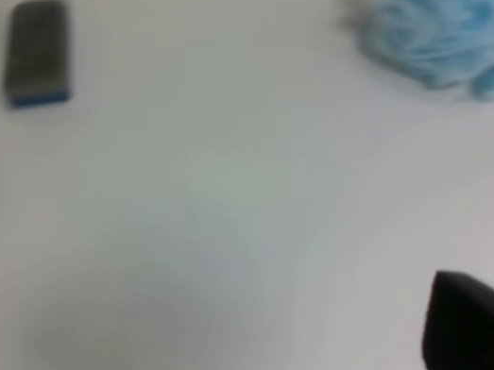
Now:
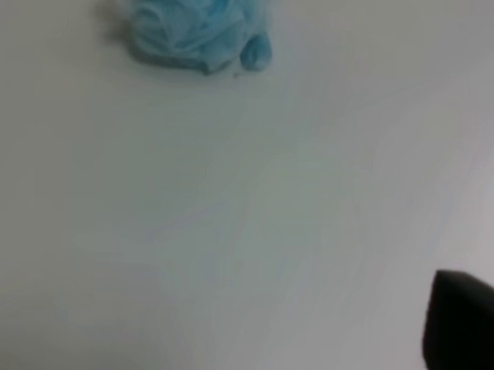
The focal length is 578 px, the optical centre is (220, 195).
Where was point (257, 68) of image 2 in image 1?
[486, 97]
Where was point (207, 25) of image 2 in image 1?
[453, 40]
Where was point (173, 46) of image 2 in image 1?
[408, 51]
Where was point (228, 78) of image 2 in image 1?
[451, 99]
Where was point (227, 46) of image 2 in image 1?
[464, 66]
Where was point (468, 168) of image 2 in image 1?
out of view
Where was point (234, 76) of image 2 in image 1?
[458, 97]
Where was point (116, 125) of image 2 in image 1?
[324, 110]
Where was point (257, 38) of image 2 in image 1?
out of view
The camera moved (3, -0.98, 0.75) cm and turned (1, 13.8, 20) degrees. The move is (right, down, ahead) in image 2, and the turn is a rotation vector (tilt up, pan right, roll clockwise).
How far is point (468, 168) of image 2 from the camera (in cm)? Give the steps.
In image 1: out of view, so can't triangulate
Estimated depth ≈ 46.0 cm
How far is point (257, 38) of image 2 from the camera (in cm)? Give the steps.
In image 1: out of view, so can't triangulate
Estimated depth ≈ 53.3 cm
